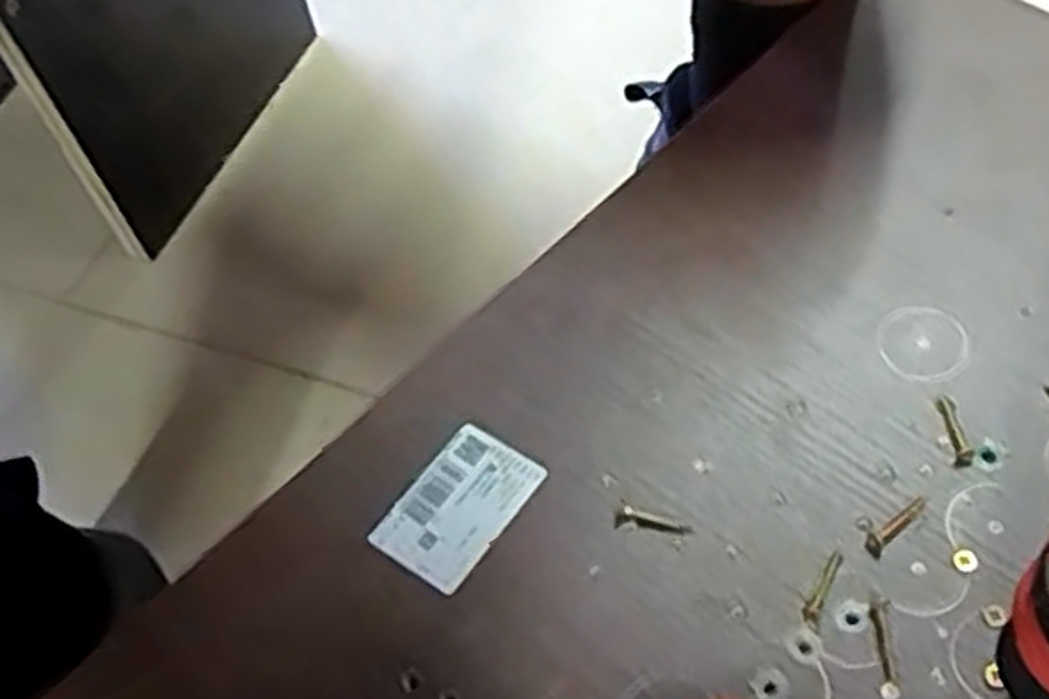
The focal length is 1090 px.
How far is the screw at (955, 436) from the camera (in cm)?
41.3
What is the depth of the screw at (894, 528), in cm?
39.5
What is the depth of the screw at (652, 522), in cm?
39.9
